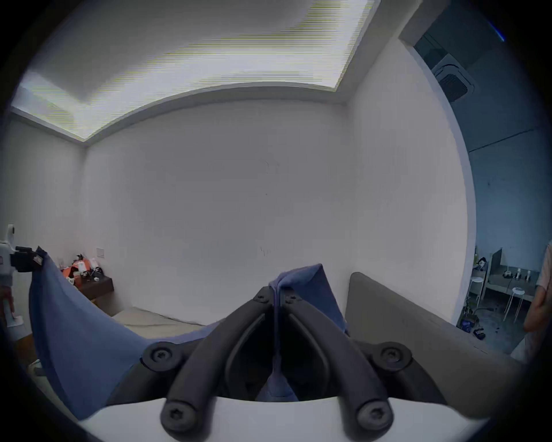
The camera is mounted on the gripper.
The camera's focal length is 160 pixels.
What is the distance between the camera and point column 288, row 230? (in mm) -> It's about 1110mm away.
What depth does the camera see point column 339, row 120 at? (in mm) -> Its depth is about 1130mm.
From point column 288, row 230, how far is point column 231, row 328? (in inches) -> The distance is about 41.4in.
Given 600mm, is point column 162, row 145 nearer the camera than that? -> No.
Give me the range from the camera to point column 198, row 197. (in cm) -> The depth is 109.2cm.
